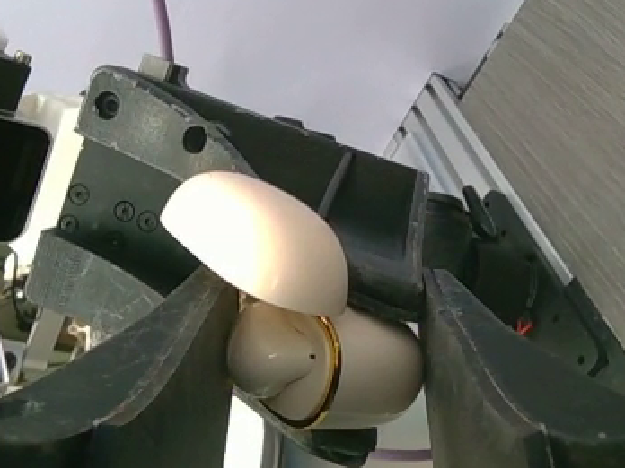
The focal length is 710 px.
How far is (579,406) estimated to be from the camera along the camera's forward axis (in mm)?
72

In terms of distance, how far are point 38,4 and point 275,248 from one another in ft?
2.061

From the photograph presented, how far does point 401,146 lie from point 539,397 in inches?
28.59

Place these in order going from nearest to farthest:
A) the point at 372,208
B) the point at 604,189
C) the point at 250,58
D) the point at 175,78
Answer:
the point at 372,208, the point at 175,78, the point at 604,189, the point at 250,58

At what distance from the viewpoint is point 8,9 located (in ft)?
2.123

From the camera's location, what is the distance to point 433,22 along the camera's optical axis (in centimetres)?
72.2

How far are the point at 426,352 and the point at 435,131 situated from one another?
2.024 ft

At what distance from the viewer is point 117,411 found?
0.076 m

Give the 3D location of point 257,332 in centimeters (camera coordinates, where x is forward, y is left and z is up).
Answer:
(12.3, 0.9, -1.7)

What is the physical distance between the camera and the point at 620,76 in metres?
0.508

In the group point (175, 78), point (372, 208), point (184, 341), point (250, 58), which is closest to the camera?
point (184, 341)

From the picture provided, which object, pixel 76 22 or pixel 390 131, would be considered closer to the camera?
pixel 76 22

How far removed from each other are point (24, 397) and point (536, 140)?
21.85 inches

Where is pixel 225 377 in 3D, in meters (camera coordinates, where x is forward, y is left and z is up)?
(0.134, 0.016, -0.027)

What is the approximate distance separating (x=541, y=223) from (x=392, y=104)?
0.922 feet

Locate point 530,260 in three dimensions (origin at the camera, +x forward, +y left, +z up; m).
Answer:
(0.529, -0.166, -0.020)

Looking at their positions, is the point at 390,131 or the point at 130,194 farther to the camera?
the point at 390,131

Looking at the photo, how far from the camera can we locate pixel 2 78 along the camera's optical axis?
22.2 centimetres

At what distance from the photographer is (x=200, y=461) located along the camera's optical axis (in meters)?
0.114

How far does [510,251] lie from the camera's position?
52.7 cm

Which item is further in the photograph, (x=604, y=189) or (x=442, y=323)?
(x=604, y=189)

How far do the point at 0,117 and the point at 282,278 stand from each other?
0.144 m

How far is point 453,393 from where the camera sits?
11.0 centimetres
